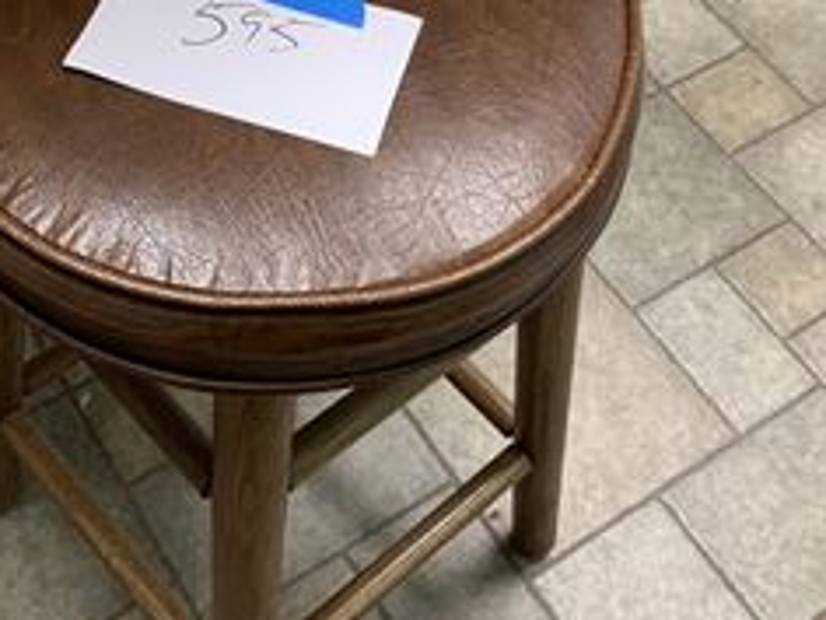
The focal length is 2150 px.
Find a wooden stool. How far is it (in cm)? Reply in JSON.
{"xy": [246, 197], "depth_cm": 91.0}
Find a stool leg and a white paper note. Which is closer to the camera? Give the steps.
Stool leg: at (246, 590), depth ≈ 104.6 cm
White paper note: at (243, 50), depth ≈ 94.4 cm
Depths: 94.4 < 104.6
Closer to the camera: white paper note
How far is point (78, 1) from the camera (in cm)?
96.1
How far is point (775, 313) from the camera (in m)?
1.515
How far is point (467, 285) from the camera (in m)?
0.907
